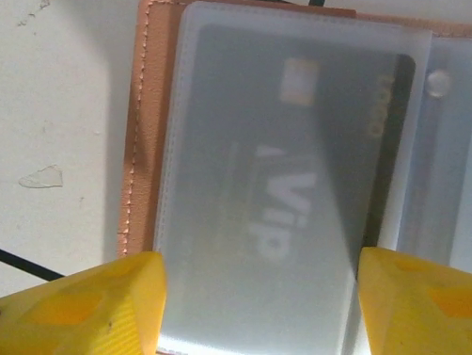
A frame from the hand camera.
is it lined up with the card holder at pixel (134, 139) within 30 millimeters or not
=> no
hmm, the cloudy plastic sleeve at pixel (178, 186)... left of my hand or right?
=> left
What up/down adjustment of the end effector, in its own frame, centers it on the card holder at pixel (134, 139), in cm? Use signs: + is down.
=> -2
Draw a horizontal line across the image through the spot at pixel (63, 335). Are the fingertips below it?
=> no
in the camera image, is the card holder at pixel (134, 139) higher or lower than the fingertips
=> higher
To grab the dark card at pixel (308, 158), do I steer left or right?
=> right
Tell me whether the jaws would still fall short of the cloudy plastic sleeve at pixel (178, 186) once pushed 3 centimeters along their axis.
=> no
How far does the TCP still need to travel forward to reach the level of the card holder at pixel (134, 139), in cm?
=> 3
